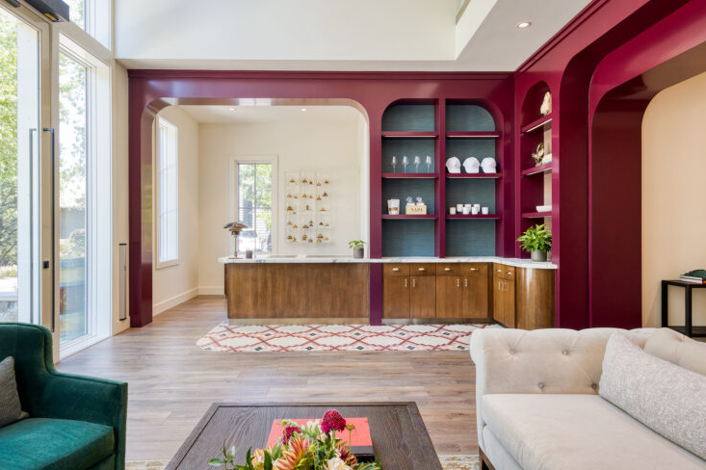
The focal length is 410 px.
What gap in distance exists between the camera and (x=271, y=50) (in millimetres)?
4739

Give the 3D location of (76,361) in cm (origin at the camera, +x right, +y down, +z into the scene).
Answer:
(-253, 116, 372)

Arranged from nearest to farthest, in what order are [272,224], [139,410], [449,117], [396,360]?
1. [139,410]
2. [396,360]
3. [449,117]
4. [272,224]

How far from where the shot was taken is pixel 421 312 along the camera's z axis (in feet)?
16.8

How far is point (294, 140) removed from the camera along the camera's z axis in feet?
26.2

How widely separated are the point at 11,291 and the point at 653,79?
5530 mm

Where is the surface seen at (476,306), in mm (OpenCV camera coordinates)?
(1553, 906, 5117)

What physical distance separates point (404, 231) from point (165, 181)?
402cm

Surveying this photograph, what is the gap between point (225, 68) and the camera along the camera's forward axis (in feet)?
16.5

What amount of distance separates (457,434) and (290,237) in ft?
19.6

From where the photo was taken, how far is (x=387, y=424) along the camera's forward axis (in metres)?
1.58

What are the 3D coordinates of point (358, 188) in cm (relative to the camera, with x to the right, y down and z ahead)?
(11, -90, 792)

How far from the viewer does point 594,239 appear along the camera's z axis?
4001mm

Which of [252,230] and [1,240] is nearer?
[1,240]

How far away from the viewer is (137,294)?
504cm

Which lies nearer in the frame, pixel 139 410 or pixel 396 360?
pixel 139 410

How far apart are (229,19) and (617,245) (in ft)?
15.9

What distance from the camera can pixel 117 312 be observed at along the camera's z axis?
4.77 metres

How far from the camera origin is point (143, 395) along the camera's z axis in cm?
293

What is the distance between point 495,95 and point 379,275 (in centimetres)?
272

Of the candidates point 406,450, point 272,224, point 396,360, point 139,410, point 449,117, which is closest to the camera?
point 406,450

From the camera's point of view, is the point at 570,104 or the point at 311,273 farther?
the point at 311,273

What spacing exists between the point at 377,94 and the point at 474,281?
267cm
